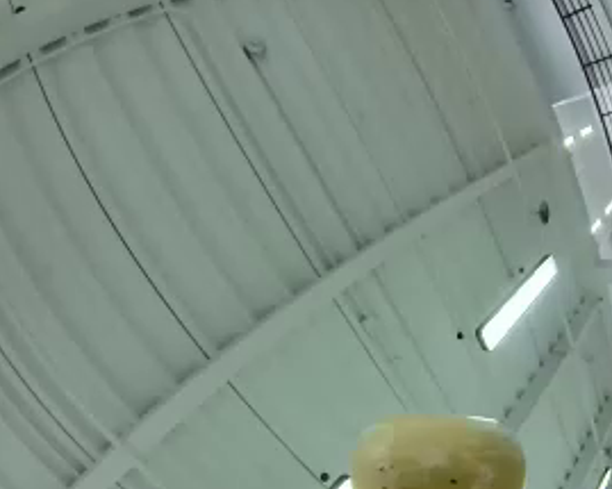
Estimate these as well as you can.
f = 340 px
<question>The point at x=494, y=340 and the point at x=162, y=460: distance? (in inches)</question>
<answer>79.5 inches</answer>
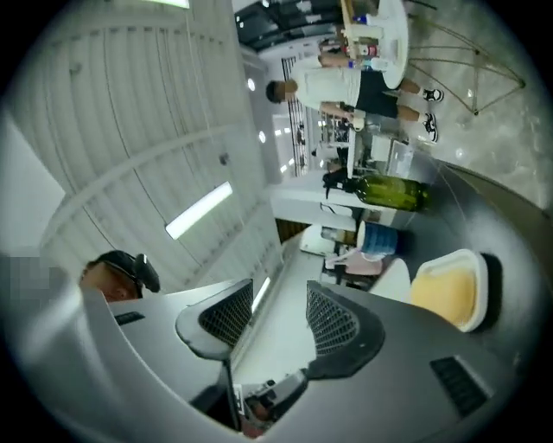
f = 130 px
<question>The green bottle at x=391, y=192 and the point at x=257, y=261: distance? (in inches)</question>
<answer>152.1 inches</answer>
